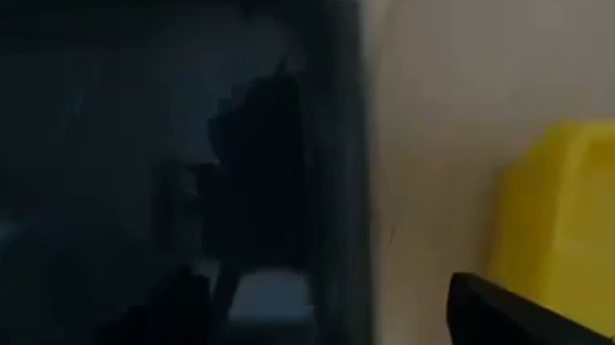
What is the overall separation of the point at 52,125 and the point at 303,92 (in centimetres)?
9.0

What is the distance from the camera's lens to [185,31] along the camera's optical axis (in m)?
0.20

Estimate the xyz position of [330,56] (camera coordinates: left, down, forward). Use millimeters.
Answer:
(-8, -40, 197)

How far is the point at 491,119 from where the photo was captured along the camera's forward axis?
20.3cm

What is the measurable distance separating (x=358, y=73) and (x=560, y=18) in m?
0.07

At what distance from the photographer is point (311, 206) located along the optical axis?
0.20m

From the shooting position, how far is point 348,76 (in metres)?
0.20

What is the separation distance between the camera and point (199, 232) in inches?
7.95

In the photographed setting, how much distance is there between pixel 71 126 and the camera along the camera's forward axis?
198mm

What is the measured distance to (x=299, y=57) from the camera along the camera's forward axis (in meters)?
0.20

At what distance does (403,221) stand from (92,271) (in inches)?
4.57

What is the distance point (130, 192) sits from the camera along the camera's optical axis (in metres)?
0.20

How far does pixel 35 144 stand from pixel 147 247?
55 millimetres

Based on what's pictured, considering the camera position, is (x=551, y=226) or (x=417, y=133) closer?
(x=551, y=226)

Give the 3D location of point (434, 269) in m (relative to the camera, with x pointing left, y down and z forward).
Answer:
(-0.047, 0.036, 0.206)

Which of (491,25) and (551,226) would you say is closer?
(551,226)

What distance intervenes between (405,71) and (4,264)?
0.16m

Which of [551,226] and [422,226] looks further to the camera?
[422,226]

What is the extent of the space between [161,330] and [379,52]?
14.5cm

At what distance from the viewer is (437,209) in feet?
0.67

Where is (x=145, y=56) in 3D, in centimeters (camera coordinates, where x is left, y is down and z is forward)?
(5.7, -4.1, 19.6)
